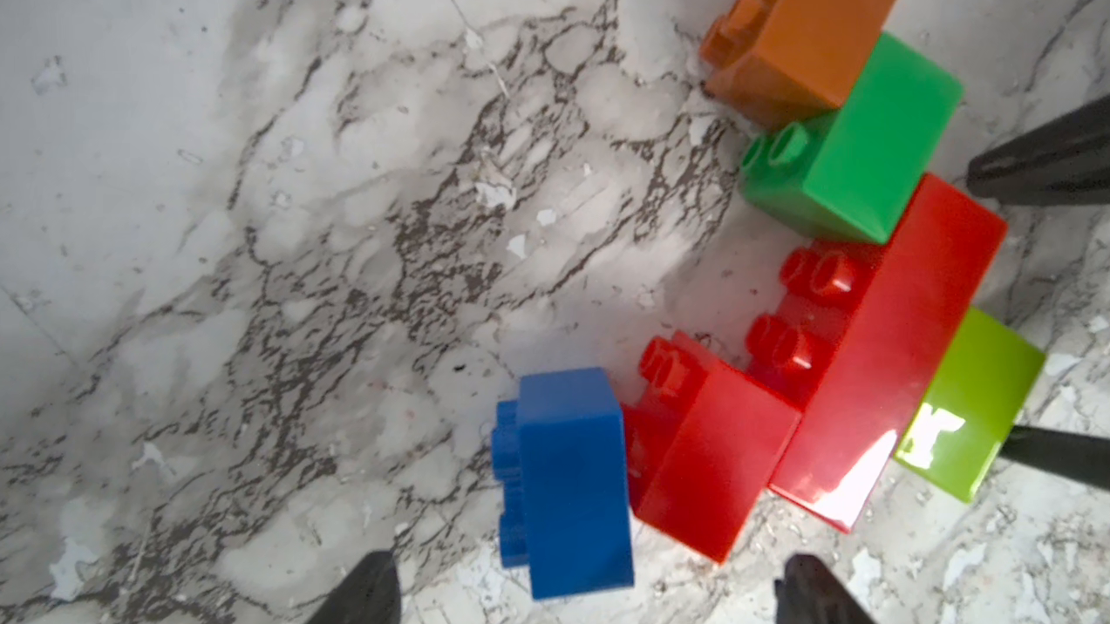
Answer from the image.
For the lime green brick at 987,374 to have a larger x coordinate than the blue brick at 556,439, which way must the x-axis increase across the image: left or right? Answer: right
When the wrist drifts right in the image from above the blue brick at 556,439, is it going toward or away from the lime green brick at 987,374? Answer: toward
